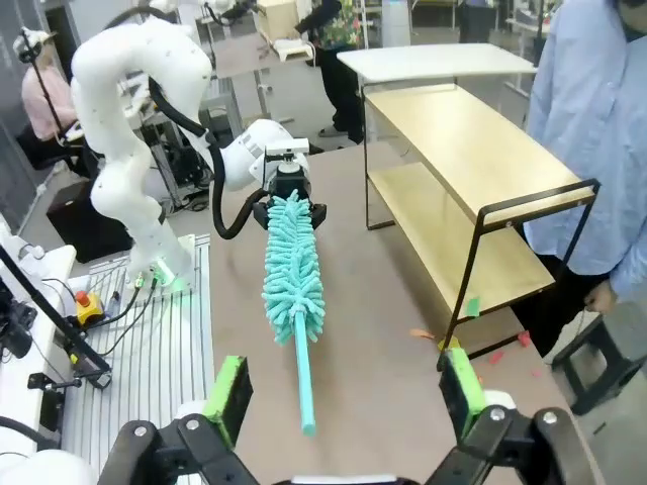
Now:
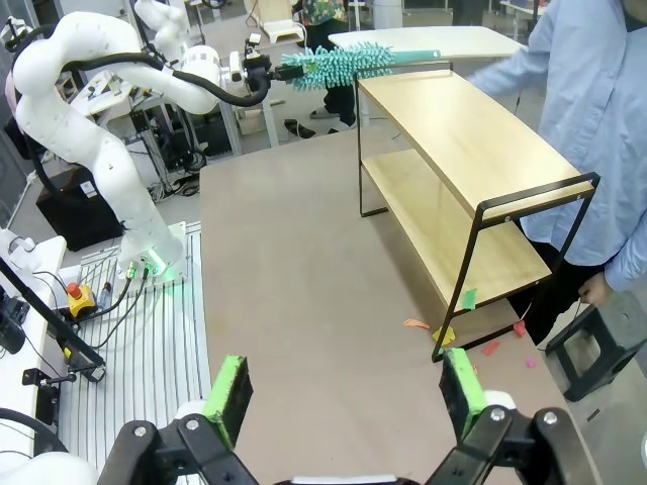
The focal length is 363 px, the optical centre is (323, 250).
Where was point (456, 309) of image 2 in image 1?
[460, 316]
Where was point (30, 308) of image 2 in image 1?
[38, 313]
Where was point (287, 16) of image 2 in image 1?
[296, 36]
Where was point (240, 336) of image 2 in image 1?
[246, 345]
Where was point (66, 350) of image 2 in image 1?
[72, 356]
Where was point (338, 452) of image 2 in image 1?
[342, 459]
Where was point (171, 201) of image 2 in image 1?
[180, 216]
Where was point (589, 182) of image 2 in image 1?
[590, 188]
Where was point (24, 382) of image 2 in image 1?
[30, 386]
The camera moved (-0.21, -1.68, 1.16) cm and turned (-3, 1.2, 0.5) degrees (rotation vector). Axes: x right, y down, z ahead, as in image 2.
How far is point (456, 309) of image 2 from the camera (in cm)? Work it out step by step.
Same point in image 1: (460, 316)
Lens distortion: too large to triangulate
Depth ≈ 49.2 cm
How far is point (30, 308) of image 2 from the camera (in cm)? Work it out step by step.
Same point in image 1: (38, 313)
Lens distortion: too large to triangulate
Depth ≈ 80.9 cm
